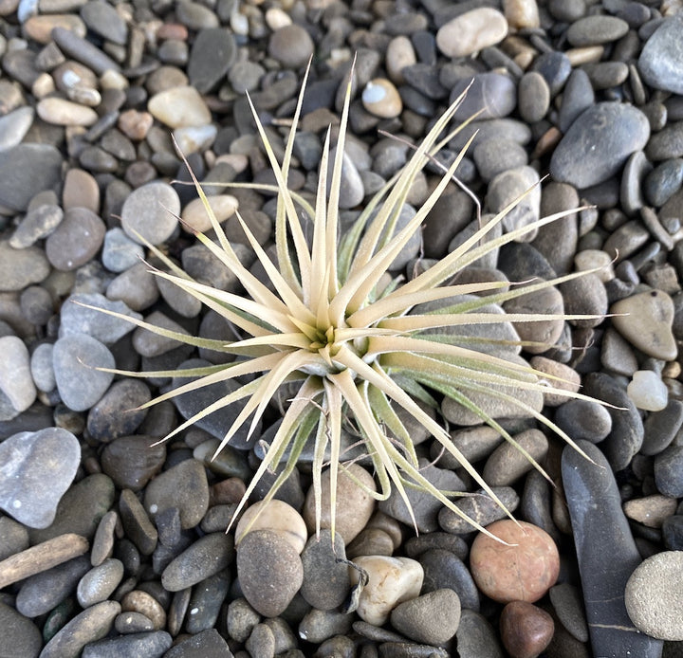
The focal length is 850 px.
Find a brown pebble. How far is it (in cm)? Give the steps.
Pixel: (514, 561)
Opposite edges: (470, 557), (559, 565)
Size in pixels = sqrt((559 - 470)**2 + (565 - 557)**2) = 89 px
Actual size ~ 2.3 cm
Depth = focal length * actual size / size in pixels = 850 * 2.3 / 89 = 22.0 cm
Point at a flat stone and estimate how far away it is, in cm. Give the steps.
Pixel: (599, 144)
Opposite edges: (553, 177), (641, 112)
Size in pixels = sqrt((641 - 553)**2 + (177 - 112)**2) = 109 px
Actual size ~ 3.3 cm
Depth = focal length * actual size / size in pixels = 850 * 3.3 / 109 = 25.7 cm
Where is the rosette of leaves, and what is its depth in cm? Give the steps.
Pixel: (356, 328)
Opposite edges: (196, 184), (538, 465)
Size in pixels = sqrt((538 - 196)**2 + (465 - 184)**2) = 443 px
Actual size ~ 10.3 cm
Depth = focal length * actual size / size in pixels = 850 * 10.3 / 443 = 19.8 cm
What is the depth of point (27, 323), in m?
0.261
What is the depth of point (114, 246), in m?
0.264
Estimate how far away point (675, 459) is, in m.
0.223
